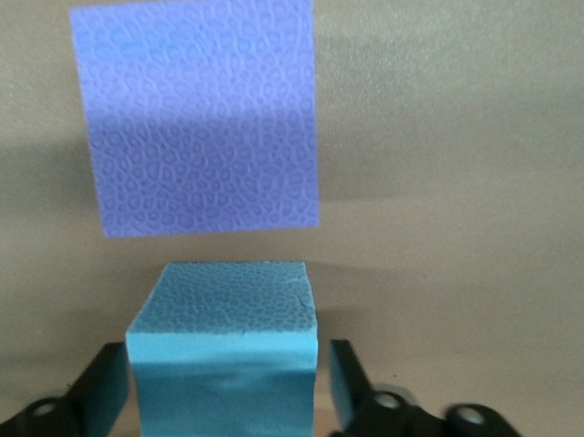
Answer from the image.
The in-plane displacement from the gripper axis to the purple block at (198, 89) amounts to 11 mm left and 107 mm up.
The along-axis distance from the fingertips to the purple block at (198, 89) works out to 6 mm.
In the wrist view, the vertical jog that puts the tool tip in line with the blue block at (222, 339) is 25 mm up.
